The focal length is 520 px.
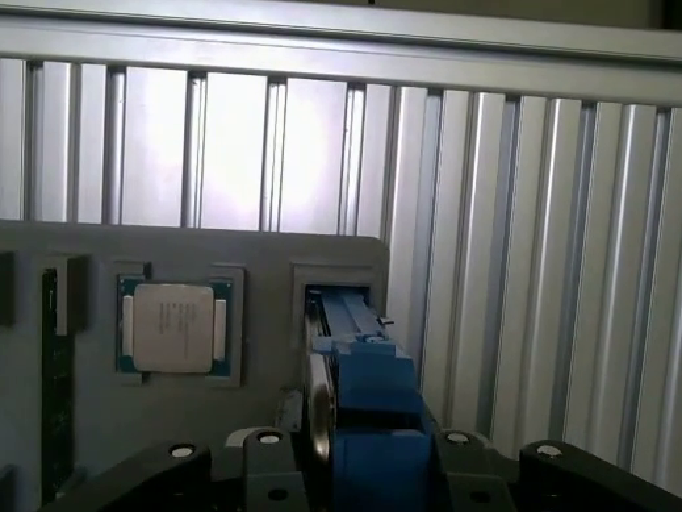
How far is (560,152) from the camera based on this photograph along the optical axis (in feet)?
0.89

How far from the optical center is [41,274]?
219 mm

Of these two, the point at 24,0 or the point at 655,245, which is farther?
the point at 655,245

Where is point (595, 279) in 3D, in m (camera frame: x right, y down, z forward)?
(0.134, 0.013, 0.281)

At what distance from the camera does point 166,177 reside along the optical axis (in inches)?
9.96

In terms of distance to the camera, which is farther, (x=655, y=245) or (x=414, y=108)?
(x=655, y=245)

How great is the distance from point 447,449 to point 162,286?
0.17 meters

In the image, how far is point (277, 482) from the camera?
91 mm

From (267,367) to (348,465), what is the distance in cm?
15.2

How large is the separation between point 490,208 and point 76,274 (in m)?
0.20

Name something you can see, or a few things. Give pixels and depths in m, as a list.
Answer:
- chip [175,327]: 0.238 m
- disk [376,454]: 0.110 m

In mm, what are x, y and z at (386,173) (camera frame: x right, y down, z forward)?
(23, -42, 265)

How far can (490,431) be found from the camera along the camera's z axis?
282 millimetres

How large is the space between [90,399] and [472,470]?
0.703 ft

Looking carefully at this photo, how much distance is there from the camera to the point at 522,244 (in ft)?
0.90

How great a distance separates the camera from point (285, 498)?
0.288 feet

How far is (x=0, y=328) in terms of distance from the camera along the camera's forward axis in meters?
0.24

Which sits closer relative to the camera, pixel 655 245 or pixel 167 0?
pixel 167 0
